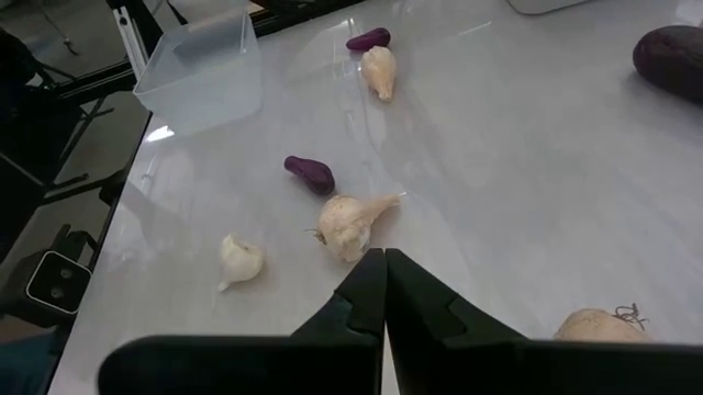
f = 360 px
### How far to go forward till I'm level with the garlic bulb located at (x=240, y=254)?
123 mm

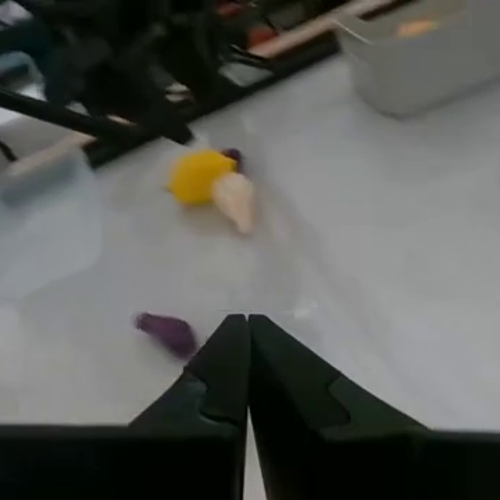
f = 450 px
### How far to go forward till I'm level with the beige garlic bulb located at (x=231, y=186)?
306 mm

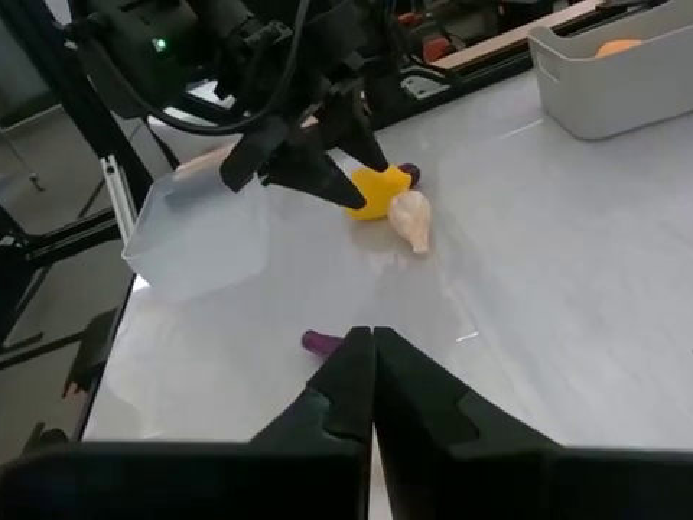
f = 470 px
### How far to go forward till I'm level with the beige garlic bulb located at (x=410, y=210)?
293 mm

